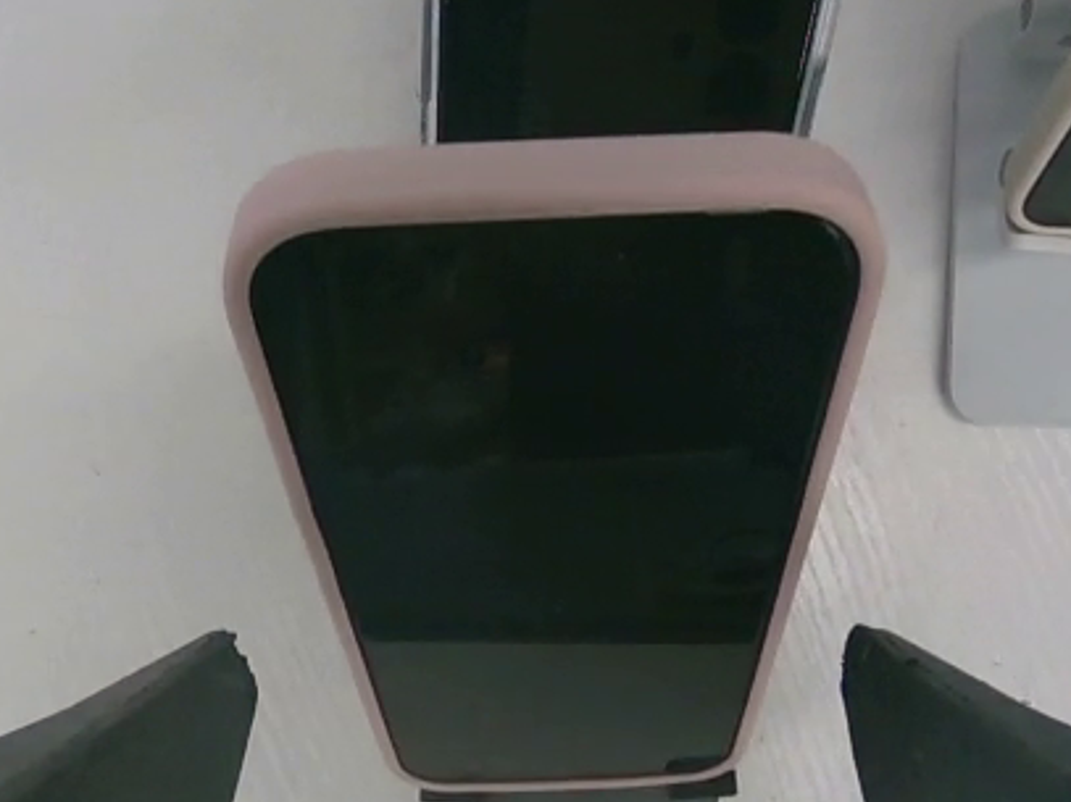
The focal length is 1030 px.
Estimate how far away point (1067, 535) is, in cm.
28.0
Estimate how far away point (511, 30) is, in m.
0.189
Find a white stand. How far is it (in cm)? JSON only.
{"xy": [1069, 332], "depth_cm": 27.3}
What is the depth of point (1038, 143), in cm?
20.8
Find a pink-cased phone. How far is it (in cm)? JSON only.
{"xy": [730, 174], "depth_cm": 10.7}
